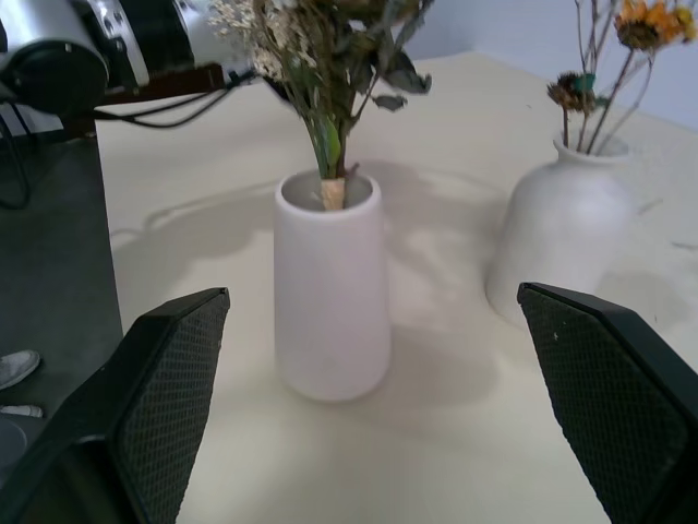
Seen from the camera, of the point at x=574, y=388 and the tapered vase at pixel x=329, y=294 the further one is the tapered vase at pixel x=329, y=294.
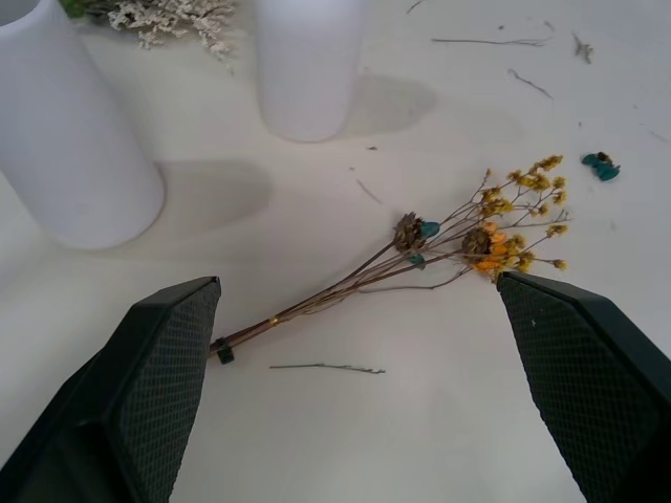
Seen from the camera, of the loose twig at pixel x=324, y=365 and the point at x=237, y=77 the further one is the point at x=237, y=77.
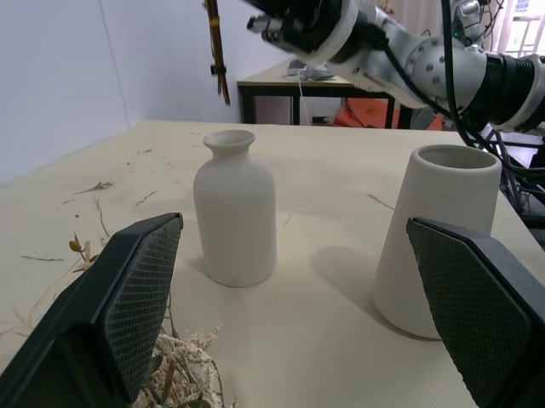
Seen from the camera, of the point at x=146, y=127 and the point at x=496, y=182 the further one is the point at x=146, y=127.
